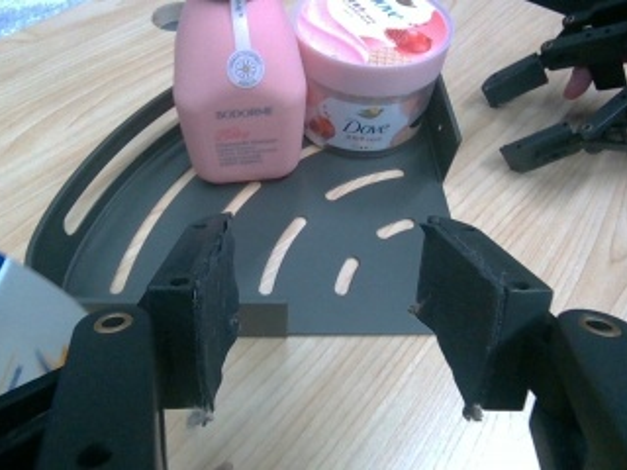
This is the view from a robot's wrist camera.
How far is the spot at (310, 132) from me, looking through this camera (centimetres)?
The spot at (310, 132) has a depth from the camera of 29 cm.
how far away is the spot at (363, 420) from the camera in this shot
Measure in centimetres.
The spot at (363, 420) is at a depth of 20 cm.
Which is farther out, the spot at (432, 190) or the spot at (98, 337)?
Measured from the camera, the farther of the spot at (432, 190) and the spot at (98, 337) is the spot at (432, 190).
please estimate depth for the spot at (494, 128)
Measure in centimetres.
The picture puts the spot at (494, 128) at a depth of 32 cm.
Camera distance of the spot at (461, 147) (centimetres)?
Looking through the camera, the spot at (461, 147) is about 30 cm away.
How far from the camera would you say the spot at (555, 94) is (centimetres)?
The z-distance from the camera to the spot at (555, 94) is 34 cm.
